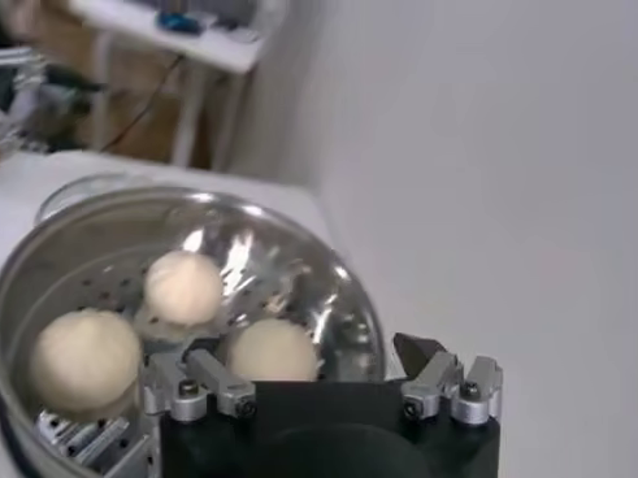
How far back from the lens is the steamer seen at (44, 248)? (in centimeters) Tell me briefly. The z-distance from the camera to the steamer seen at (44, 248) is 32.9 cm.
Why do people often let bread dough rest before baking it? Resting gives the yeast time to make gas, so the dough rises and the bread turns out lighter.
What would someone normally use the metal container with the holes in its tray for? Steaming food
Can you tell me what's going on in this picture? A black robotic gripper is positioned over a shiny metal pot with a perforated tray holding three round, pale, bun-like items, on a white table beside a plain wall.
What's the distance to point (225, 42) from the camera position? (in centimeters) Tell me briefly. From the viewpoint of this photo, point (225, 42) is 105.5 cm away.
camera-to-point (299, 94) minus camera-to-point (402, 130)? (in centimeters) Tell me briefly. The front-to-back separation from point (402, 130) back to point (299, 94) is 43.4 cm.
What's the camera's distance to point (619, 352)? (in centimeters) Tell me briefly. In this image, the depth of point (619, 352) is roughly 37.2 cm.
